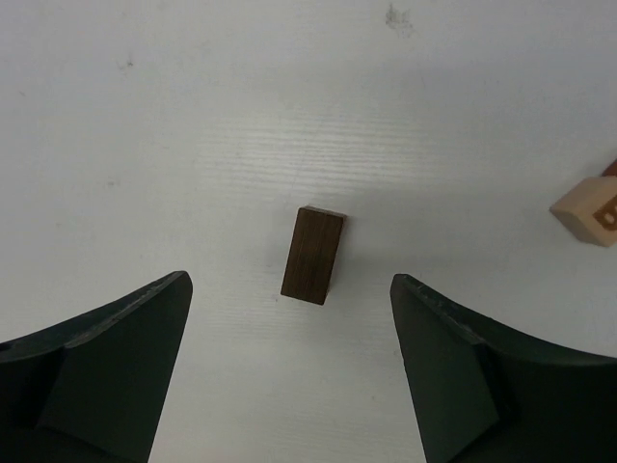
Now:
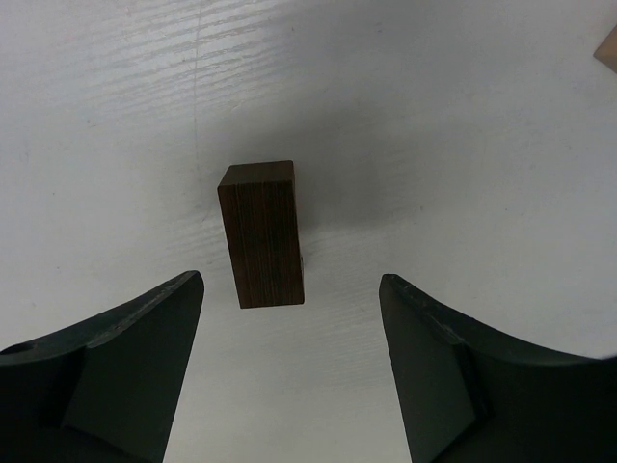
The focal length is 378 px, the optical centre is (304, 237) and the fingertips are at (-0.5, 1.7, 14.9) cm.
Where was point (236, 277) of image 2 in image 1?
[287, 270]
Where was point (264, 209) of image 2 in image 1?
[321, 231]
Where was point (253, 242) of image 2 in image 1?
[306, 250]
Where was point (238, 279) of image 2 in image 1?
[287, 272]
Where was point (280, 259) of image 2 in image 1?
[319, 266]
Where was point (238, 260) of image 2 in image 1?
[292, 258]
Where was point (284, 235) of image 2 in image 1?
[328, 251]
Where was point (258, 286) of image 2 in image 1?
[298, 280]
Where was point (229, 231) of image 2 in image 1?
[295, 238]
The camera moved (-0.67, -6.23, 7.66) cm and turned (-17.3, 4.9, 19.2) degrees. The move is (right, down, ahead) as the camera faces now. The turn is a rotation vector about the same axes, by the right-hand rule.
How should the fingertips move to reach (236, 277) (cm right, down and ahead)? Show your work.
In image 1: (287, 270)
Lens distortion: small
Without the rotation = (287, 270) rotated by (17.3, -4.9, -19.2) degrees = (247, 166)
Parallax in y = 166 - 277 = -111 px
Pixels from centre = 166 - 237 = -71 px
Depth = (focal length * move down - pixels from centre * move ahead) / parallax = (378 * (-6.23) - (-71) * 7.66) / (-111) = (-2354.94 - (-543.86)) / (-111) = -1811.08 / (-111) = 16.3 cm
Right of the camera = (x - centre x) * depth / focal length = (236 - 304) * 16.3 / 378 = -2.9 cm
Down from the camera = (y - centre y) * depth / focal length = (277 - 237) * 16.3 / 378 = 1.7 cm
From the fingertips = (right, down, depth) - fingertips = (-2.9, 1.7, 16.3) - (-0.5, 1.7, 14.9) = (-2.4, 0.0, 1.4) cm
Between the fingers? maybe
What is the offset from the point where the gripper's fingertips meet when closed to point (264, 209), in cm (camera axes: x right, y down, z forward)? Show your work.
In image 1: (321, 231)
Lens distortion: small
Without the rotation = (321, 231) rotated by (17.3, -4.9, -19.2) degrees = (266, 115)
Parallax in y = 115 - 209 = -94 px
Pixels from centre = 115 - 237 = -122 px
Depth = (focal length * move down - pixels from centre * move ahead) / parallax = (378 * (-6.23) - (-122) * 7.66) / (-94) = (-2354.94 - (-934.52)) / (-94) = -1420.42 / (-94) = 15.1 cm
Right of the camera = (x - centre x) * depth / focal length = (264 - 304) * 15.1 / 378 = -1.6 cm
Down from the camera = (y - centre y) * depth / focal length = (209 - 237) * 15.1 / 378 = -1.1 cm
From the fingertips = (right, down, depth) - fingertips = (-1.6, -1.1, 15.1) - (-0.5, 1.7, 14.9) = (-1.1, -2.8, 0.2) cm
Between the fingers? no
